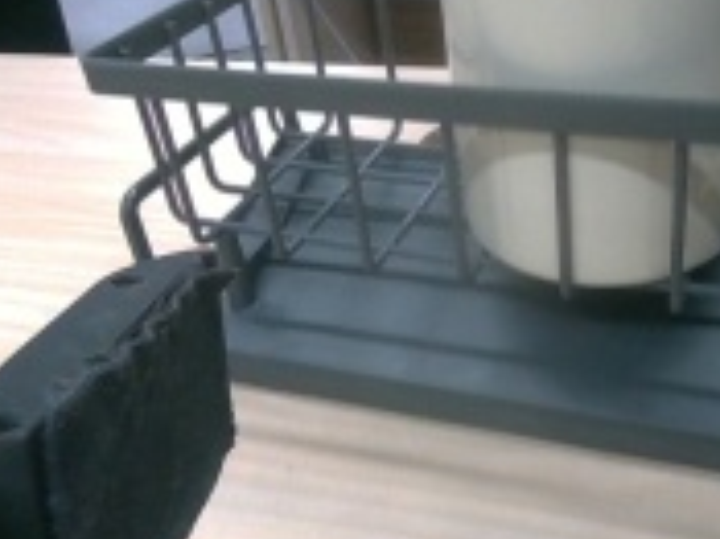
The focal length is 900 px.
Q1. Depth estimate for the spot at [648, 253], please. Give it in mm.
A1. roughly 213 mm

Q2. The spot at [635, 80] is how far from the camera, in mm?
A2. roughly 187 mm

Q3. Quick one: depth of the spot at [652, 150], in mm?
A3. roughly 195 mm

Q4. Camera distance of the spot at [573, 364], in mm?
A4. roughly 242 mm

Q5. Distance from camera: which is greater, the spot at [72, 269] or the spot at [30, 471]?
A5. the spot at [72, 269]

